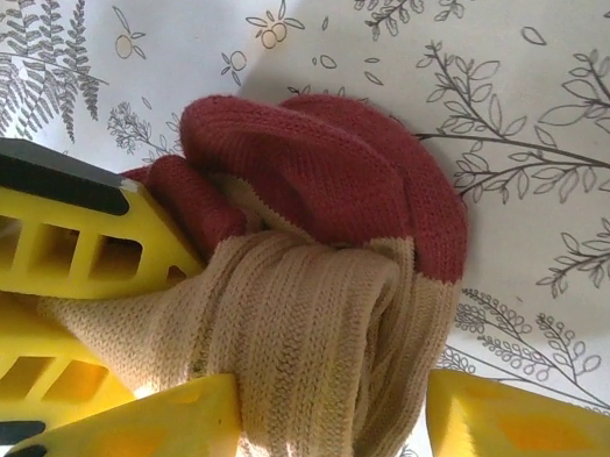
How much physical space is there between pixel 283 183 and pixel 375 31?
4.4cm

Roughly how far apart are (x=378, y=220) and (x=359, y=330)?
1.06 inches

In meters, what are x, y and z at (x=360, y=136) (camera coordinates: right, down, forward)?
(0.013, -0.021, 0.104)

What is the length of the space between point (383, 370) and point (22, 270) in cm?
7.8

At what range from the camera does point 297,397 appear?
0.087 metres

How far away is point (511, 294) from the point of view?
10.7 cm

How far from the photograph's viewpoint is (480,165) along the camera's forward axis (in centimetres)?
10.5

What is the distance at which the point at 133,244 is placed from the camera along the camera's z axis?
11.1 cm

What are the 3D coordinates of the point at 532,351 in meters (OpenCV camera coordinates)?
(0.055, 0.030, 0.108)

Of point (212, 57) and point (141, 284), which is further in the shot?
point (212, 57)

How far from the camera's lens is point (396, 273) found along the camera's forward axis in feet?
0.325

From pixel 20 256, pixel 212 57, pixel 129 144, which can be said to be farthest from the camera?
pixel 129 144

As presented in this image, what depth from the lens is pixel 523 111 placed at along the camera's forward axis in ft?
0.317

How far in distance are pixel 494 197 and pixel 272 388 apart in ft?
0.214

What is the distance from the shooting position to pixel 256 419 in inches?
3.53

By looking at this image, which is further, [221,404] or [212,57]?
[212,57]

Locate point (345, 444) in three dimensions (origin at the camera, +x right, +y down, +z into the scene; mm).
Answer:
(8, 41, 86)

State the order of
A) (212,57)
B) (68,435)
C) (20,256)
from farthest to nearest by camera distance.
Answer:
(212,57)
(20,256)
(68,435)

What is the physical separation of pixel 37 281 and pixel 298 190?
5.9 cm

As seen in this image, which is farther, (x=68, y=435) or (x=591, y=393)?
(x=591, y=393)

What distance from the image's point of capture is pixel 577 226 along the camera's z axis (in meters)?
0.096

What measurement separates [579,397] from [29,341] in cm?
12.3

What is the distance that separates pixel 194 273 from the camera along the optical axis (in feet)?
0.373
